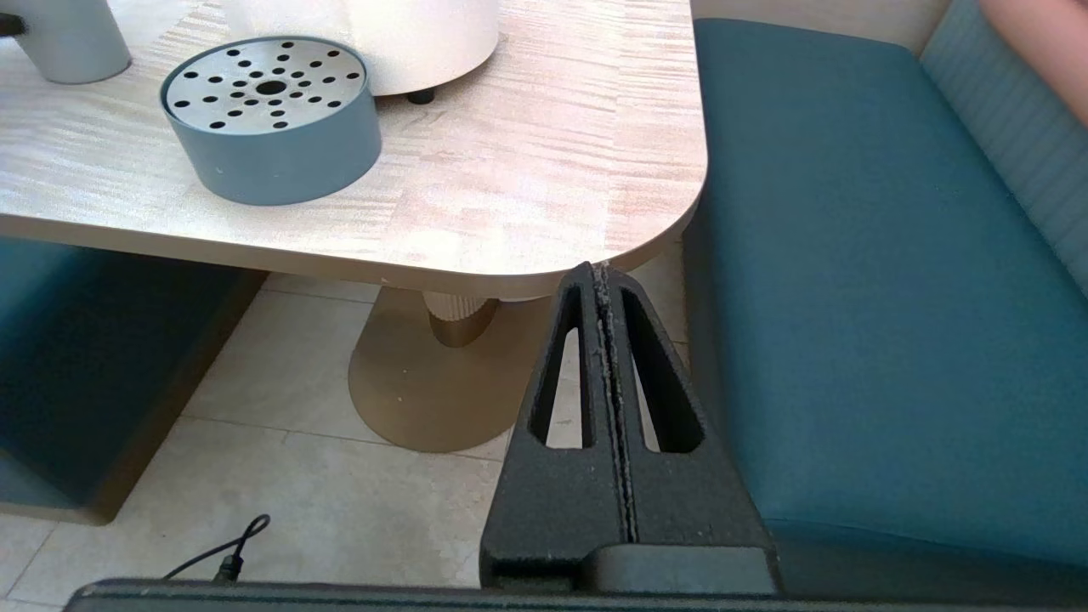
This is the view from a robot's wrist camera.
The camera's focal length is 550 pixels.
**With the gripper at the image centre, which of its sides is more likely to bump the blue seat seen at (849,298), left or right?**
right

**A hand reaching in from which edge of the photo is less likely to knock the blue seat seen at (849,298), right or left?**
left

